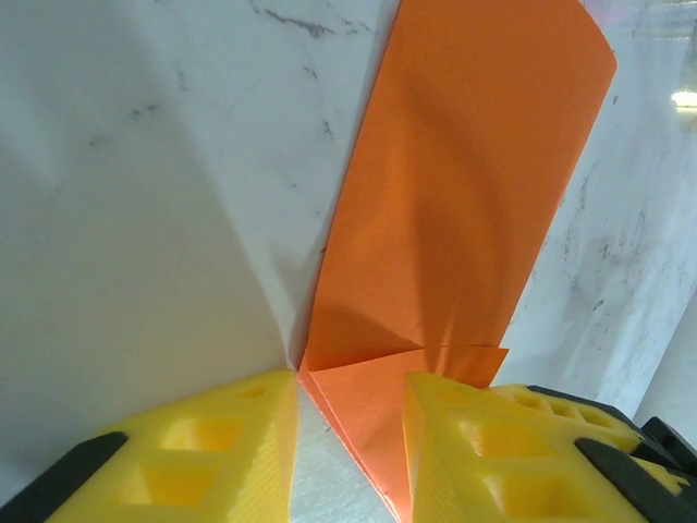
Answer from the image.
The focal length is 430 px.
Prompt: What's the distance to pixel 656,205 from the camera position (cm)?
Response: Roughly 25.6 centimetres from the viewpoint.

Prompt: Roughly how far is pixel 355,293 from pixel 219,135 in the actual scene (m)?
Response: 0.047 metres

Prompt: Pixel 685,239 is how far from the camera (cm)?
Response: I'd estimate 36.7 centimetres.

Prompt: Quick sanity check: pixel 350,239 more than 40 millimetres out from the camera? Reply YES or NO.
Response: YES

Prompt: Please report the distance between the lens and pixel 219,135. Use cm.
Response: Approximately 6.3 centimetres.

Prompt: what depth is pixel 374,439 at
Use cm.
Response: Depth: 12.1 centimetres.

